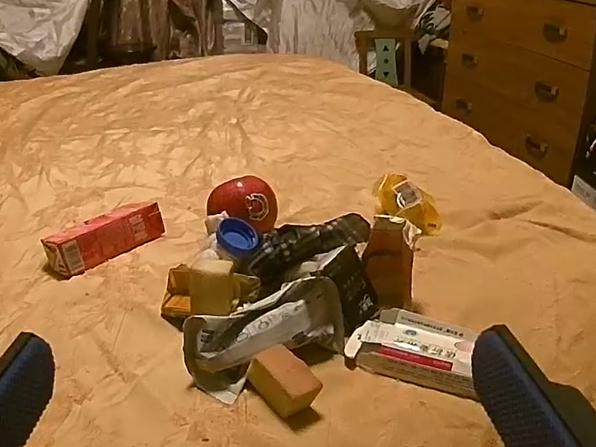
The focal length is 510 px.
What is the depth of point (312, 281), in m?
0.389
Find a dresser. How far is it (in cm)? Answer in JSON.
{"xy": [523, 64], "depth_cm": 143.8}
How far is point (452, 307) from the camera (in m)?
0.444
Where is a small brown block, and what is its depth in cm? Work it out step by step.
Position in the image: (281, 382)
Endpoints: (257, 355), (310, 408)
Apparent span = √((310 - 257)² + (408 - 355)²) = 75 px
Physical span ≈ 5.2 cm
Distance = focal length · physical span / apparent span = 510 · 5.2 / 75 = 35.4 cm
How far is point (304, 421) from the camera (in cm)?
33.4
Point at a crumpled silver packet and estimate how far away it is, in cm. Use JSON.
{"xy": [261, 337], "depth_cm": 36.8}
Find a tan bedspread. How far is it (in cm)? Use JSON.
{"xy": [111, 444], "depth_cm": 30.8}
